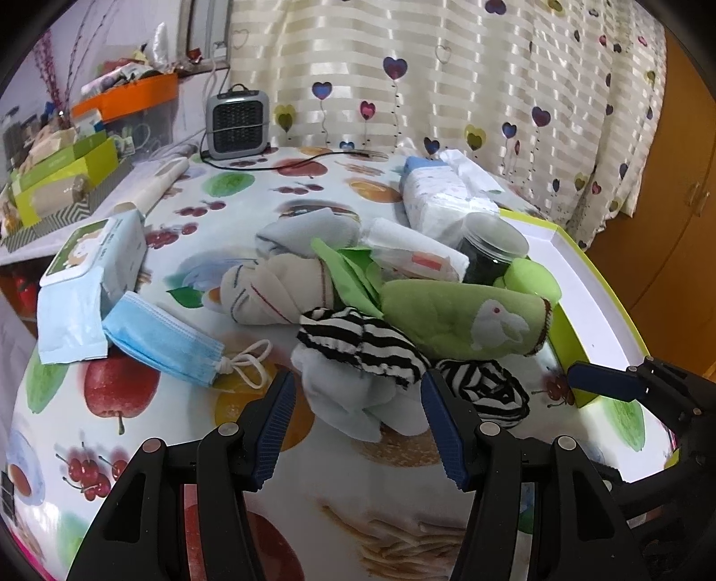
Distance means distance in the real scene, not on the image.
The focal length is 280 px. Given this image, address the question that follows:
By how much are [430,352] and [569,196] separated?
3.301 feet

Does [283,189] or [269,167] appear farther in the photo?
[269,167]

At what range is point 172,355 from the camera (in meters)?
0.137

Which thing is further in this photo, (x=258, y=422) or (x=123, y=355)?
(x=123, y=355)

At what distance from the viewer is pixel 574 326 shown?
0.797 feet

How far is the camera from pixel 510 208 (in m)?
0.434

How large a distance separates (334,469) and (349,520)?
33 mm

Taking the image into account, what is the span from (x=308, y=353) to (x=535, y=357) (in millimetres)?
204

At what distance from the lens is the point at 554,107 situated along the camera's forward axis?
50.3 centimetres

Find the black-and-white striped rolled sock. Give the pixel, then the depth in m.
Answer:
(487,391), 0.160 m

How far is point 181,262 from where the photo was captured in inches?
9.12

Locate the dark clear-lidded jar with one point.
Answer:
(490,250)

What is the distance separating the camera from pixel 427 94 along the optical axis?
1.711ft

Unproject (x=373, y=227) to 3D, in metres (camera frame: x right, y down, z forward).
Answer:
(0.016, -0.074, 0.260)

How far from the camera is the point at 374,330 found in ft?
0.426

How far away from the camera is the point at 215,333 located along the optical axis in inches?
7.32

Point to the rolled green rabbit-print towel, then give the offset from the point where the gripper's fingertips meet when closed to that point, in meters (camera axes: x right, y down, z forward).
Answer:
(461, 322), offset (0.064, -0.024, 0.029)

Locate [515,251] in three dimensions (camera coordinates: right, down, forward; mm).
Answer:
(140, -46, 212)

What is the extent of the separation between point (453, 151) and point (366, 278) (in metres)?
0.280

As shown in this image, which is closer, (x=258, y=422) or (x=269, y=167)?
(x=258, y=422)
